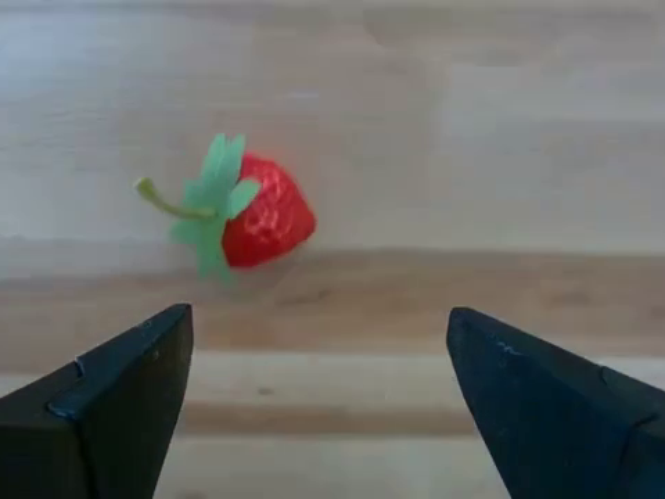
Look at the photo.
move to the red toy strawberry at pixel column 263, row 221 in tool frame: 0.013m to the left, 0.025m up and 0.011m forward
